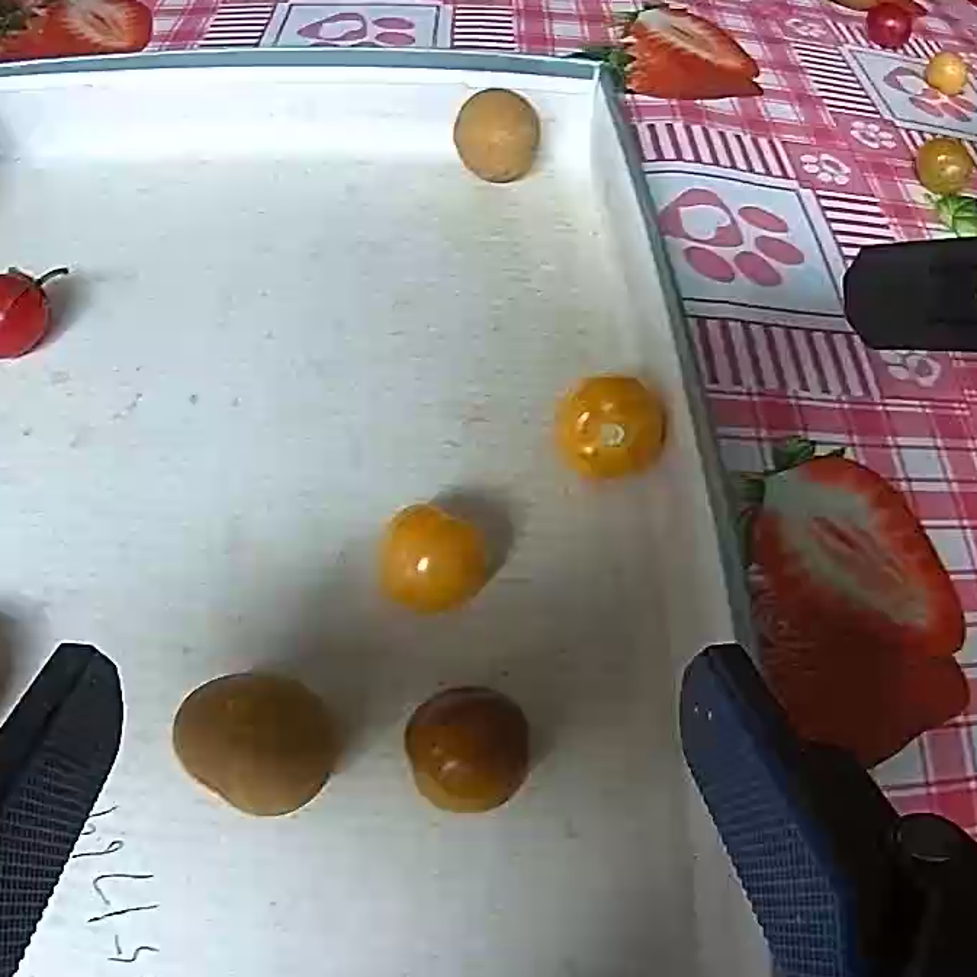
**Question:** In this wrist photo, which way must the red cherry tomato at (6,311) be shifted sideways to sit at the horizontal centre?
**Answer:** Right

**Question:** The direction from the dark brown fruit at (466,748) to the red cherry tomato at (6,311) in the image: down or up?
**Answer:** Up

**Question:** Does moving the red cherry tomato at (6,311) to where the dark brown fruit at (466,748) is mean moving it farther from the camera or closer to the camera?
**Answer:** Closer

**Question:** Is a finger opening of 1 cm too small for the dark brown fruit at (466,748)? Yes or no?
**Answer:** Yes

